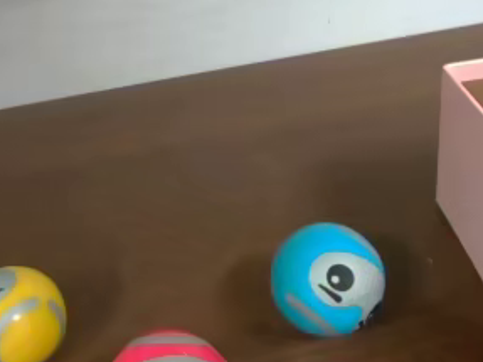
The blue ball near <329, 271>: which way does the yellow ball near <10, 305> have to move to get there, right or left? Right
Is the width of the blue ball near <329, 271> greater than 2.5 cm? Yes
